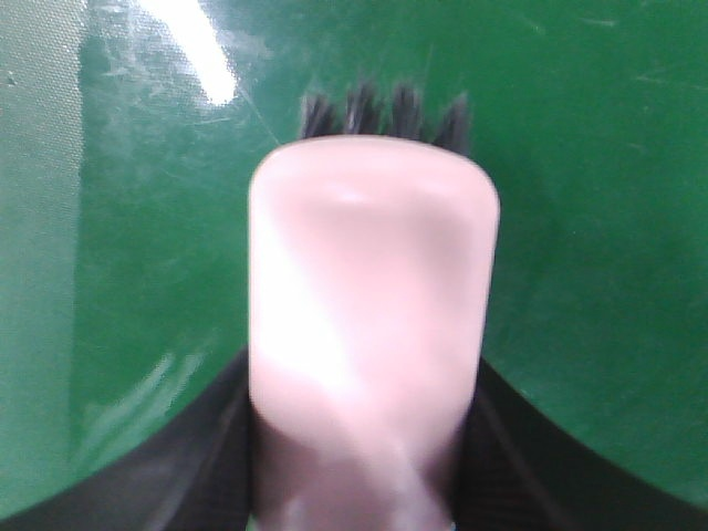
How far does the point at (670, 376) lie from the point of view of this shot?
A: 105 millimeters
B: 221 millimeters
B
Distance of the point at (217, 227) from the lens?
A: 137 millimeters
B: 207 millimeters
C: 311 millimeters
B
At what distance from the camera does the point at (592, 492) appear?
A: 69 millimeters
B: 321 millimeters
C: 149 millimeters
A
